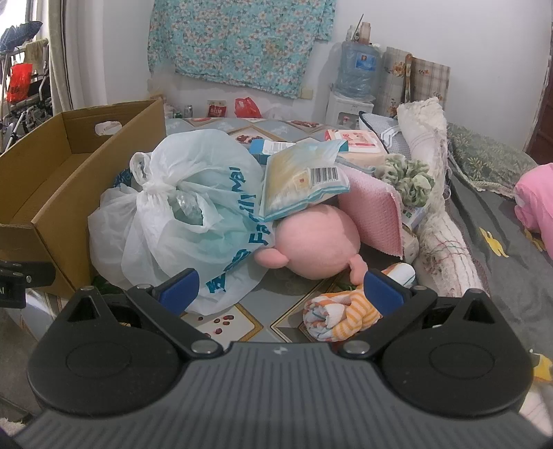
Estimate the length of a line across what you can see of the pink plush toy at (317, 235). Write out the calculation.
True span ~ 7.8 cm
Opposite edges: (306, 278), (326, 204)
Apparent span = sqrt((326 - 306)**2 + (278 - 204)**2) = 77 px
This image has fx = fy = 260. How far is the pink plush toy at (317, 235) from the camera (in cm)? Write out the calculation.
Depth = focal length * true span / apparent span = 260 * 7.8 / 77 = 26.3 cm
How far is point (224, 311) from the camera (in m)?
0.24
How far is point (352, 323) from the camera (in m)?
0.20
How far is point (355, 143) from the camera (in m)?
0.47
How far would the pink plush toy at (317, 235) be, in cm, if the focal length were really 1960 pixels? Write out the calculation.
Depth = focal length * true span / apparent span = 1960 * 7.8 / 77 = 198.5 cm
